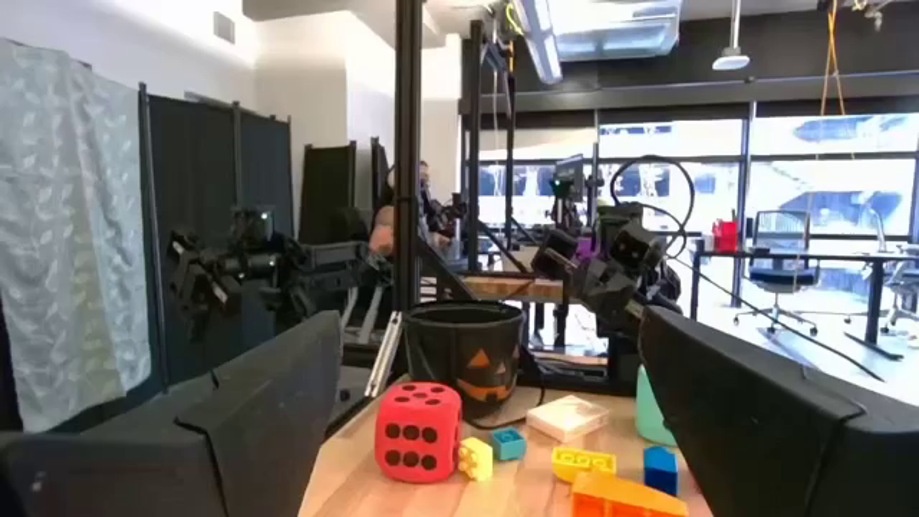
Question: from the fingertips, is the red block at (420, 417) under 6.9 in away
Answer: no

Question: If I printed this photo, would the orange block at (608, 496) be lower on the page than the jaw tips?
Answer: yes

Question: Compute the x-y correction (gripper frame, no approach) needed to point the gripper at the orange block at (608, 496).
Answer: right by 4.8 in / down by 11.3 in

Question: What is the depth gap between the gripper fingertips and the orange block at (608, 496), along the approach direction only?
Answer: 8.4 in

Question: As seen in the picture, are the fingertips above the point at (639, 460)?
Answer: yes

